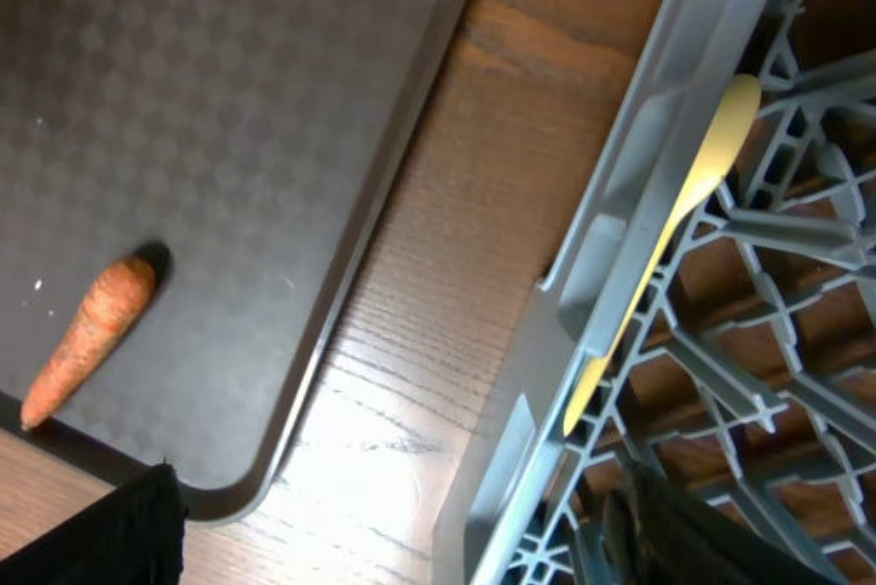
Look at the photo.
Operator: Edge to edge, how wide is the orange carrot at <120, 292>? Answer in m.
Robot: Around 0.022 m.
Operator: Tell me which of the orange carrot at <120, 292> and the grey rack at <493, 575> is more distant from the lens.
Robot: The orange carrot.
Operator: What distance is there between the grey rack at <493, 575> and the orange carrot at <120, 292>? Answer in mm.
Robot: Around 209 mm.
